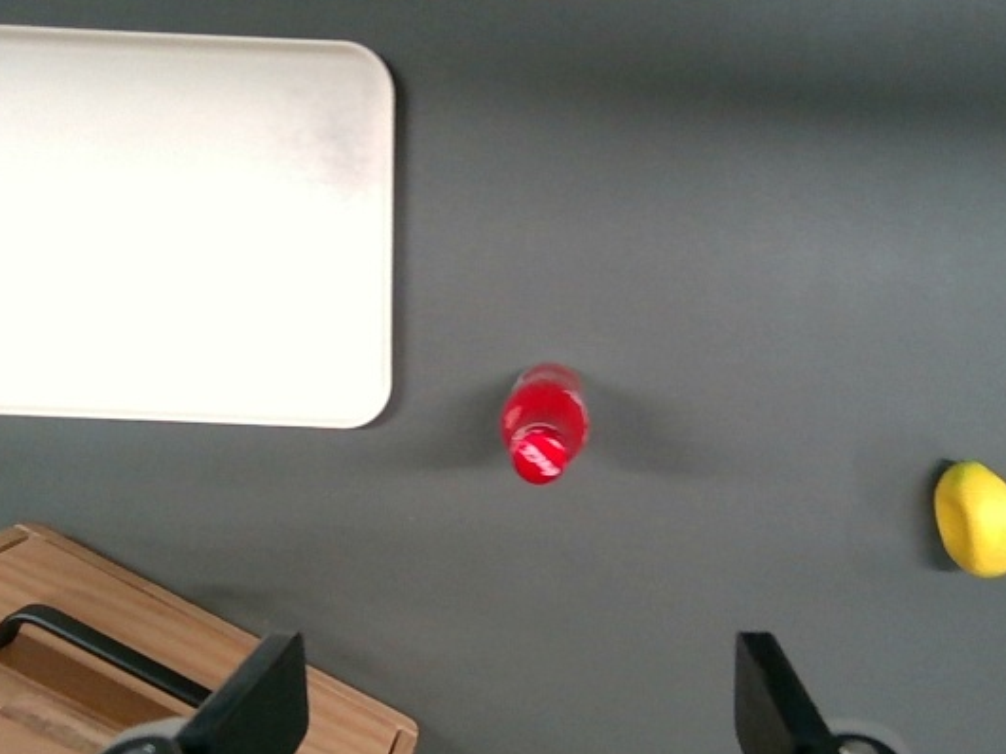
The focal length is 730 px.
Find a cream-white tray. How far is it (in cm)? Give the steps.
Pixel: (152, 226)
Edge pixels: (160, 419), (175, 35)
Size in pixels = √((175 - 160)² + (419 - 35)²) = 384 px
Physical size ≈ 27.1 cm
Depth = focal length · physical size / size in pixels = 730 · 27.1 / 384 = 51.5 cm
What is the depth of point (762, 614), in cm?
56.9
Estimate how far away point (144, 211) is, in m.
0.516
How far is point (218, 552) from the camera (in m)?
0.556
